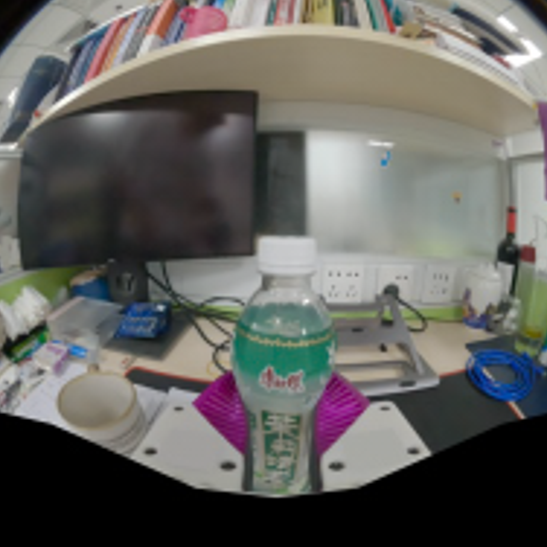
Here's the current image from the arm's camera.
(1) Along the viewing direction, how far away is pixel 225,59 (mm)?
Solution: about 265 millimetres
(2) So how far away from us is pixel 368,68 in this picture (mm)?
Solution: about 268 millimetres
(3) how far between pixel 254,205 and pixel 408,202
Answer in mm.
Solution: about 332 millimetres
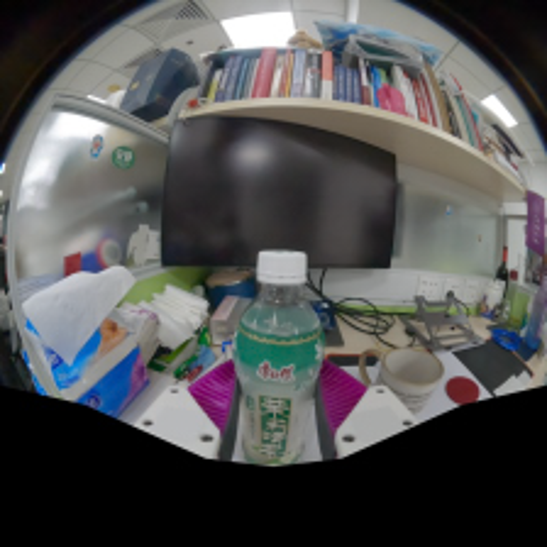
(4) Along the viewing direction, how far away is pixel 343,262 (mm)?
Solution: about 485 millimetres
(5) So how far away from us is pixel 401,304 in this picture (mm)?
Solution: about 575 millimetres
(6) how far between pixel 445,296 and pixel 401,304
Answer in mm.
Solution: about 182 millimetres
